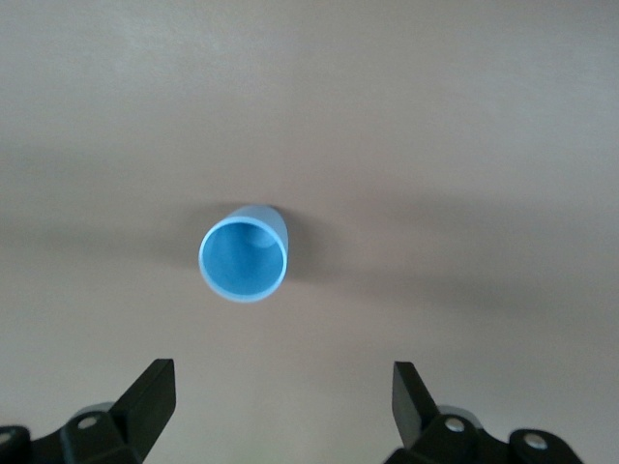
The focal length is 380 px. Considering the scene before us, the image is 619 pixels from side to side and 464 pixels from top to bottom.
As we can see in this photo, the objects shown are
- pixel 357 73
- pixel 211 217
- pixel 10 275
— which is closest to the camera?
pixel 357 73

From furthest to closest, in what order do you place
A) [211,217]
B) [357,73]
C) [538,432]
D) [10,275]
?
[10,275] → [211,217] → [357,73] → [538,432]

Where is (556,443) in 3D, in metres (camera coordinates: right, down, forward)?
(0.062, 0.053, 0.094)

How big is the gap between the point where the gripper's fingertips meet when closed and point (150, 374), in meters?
0.057

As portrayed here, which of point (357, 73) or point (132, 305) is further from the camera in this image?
point (132, 305)

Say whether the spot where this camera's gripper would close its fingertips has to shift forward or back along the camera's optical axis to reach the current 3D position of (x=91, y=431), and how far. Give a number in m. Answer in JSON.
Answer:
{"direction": "back", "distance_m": 0.063}

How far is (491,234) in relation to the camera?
16.69 inches

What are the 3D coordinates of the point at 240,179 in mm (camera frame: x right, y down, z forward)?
(-79, -60, 414)

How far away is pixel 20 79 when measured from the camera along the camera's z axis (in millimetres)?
387

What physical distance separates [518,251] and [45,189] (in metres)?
0.547

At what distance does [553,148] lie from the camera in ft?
1.287

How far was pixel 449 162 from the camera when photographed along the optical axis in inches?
15.77

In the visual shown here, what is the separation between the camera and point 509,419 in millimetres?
503

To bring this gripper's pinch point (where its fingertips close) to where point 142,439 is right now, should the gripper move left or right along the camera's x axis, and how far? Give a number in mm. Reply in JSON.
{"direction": "left", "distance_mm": 45}

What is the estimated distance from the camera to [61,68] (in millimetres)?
382

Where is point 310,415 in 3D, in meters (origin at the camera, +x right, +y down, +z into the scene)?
(-0.001, 0.250, 0.513)

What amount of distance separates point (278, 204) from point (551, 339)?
1.242 ft

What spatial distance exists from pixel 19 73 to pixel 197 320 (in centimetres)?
33.0

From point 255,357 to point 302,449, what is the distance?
168mm

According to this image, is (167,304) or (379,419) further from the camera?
(379,419)

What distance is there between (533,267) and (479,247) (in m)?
0.071

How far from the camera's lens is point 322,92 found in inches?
15.06

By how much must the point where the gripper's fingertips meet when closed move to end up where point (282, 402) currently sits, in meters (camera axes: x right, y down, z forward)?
(-0.029, 0.171, 0.344)

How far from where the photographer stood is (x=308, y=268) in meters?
0.445

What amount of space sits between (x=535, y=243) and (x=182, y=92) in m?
0.423

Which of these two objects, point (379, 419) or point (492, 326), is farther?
point (379, 419)

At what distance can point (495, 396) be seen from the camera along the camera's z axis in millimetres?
493
